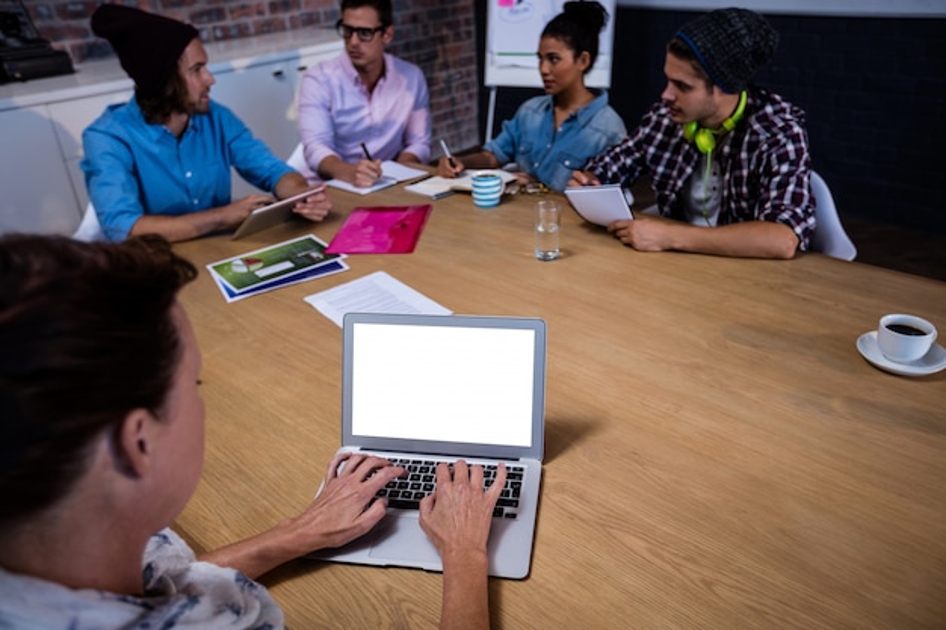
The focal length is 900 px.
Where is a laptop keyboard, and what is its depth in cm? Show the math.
Pixel: (428, 482)
Opposite edges: (381, 488), (520, 490)
Size in the image = √((520 − 381)² + (490 − 488)²) = 139 px
Real size ≈ 21.4 cm
Distance from the camera = focal length × real size / size in the image = 900 × 21.4 / 139 = 138.6 cm
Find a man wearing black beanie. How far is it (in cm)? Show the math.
Pixel: (717, 148)
Opposite edges: (717, 254), (720, 9)
Size in the image = √((720 − 717)² + (254 − 9)²) = 245 px
Real size ≈ 58.0 cm
Distance from the camera = focal length × real size / size in the image = 900 × 58.0 / 245 = 213.1 cm
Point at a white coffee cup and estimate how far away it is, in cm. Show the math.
Pixel: (904, 337)
Opposite edges: (877, 336), (934, 339)
Size in the image = √((934 − 877)² + (339 − 336)²) = 57 px
Real size ≈ 10.0 cm
Distance from the camera = focal length × real size / size in the image = 900 × 10.0 / 57 = 157.9 cm
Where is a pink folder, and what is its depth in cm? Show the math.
Pixel: (381, 230)
Opposite edges: (328, 243), (429, 213)
Size in the image = √((429 − 328)² + (243 − 213)²) = 105 px
Real size ≈ 26.6 cm
Distance from the camera = focal length × real size / size in the image = 900 × 26.6 / 105 = 228.0 cm
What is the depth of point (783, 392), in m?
1.551
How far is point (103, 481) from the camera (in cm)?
98.4
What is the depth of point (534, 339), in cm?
141.5
